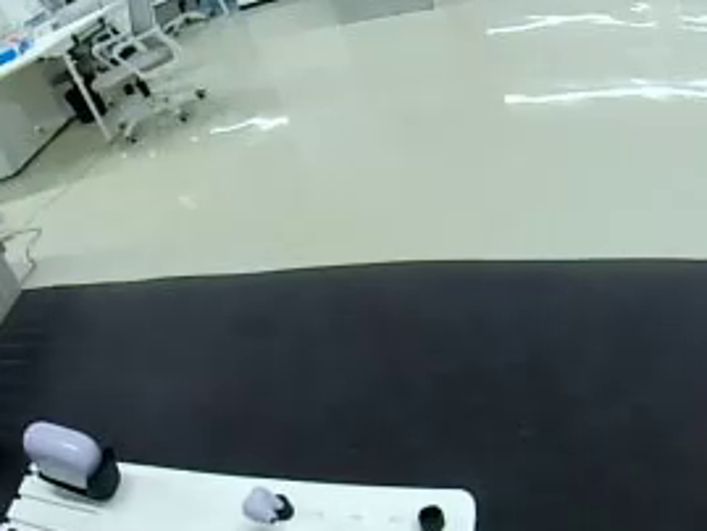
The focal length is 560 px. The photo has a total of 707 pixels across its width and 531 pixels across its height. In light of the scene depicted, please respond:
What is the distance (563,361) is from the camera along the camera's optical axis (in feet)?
1.019

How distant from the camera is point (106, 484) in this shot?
0.936ft

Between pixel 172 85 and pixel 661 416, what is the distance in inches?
148.06

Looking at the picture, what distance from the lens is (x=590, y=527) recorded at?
0.757ft

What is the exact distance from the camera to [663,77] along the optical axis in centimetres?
220.3

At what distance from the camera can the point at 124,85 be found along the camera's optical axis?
10.672 feet

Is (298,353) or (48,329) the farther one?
(48,329)

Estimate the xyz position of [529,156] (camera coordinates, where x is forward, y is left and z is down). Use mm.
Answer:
(1912, -637, -403)

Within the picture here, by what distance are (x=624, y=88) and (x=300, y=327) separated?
2345 millimetres

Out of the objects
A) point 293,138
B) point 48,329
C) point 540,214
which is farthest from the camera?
point 293,138

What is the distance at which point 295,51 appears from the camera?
11.663 feet

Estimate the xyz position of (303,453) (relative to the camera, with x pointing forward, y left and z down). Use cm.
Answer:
(30.0, 2.7, 10.5)

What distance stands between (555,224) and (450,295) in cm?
133.4

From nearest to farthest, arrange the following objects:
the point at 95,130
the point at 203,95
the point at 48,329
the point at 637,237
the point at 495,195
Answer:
the point at 48,329
the point at 637,237
the point at 495,195
the point at 203,95
the point at 95,130

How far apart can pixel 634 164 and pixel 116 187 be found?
233.7 centimetres

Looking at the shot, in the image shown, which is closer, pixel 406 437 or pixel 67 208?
pixel 406 437

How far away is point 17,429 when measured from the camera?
0.364 meters

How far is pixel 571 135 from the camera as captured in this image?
1.956 meters

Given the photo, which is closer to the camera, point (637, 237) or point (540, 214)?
point (637, 237)

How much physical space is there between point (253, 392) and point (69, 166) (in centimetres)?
334.2

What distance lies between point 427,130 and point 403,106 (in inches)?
11.90

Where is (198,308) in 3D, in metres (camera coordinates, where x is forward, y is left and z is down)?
(0.425, 0.121, 0.033)

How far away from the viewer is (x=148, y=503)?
0.288 meters
